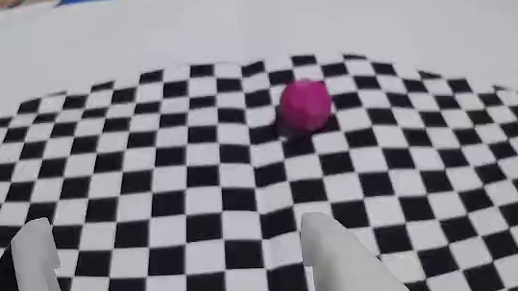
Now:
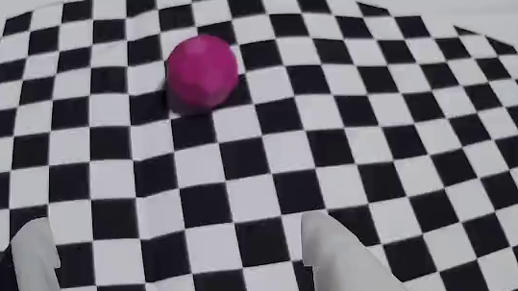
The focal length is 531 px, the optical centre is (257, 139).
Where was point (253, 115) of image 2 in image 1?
[342, 137]
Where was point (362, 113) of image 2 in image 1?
[422, 139]
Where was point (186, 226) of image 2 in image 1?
[295, 202]
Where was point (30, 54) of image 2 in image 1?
[164, 97]
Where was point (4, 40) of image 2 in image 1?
[140, 88]
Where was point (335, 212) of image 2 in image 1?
[403, 198]
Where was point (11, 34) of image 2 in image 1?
[146, 84]
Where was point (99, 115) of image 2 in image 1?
[226, 137]
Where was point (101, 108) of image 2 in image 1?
[227, 133]
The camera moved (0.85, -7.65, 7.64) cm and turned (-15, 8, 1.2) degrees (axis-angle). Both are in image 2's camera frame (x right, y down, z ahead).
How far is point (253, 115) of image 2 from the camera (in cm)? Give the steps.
Match in image 1: (342, 137)
Lens distortion: small
Corrected for the turn = (342, 137) rotated by (15, -8, -1.2) degrees = (267, -6)
Parallax in y = -6 - 115 = -121 px
Pixels from centre = -6 - 139 = -145 px
Depth = (focal length * move down - pixels from centre * move ahead) / parallax = (531 * (-7.65) - (-145) * 7.64) / (-121) = (-4062.15 - (-1107.8)) / (-121) = -2954.35 / (-121) = 24.4 cm
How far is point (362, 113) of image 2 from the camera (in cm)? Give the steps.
Match in image 1: (422, 139)
Lens distortion: too large to triangulate
Depth by eye ≈ 25.5 cm
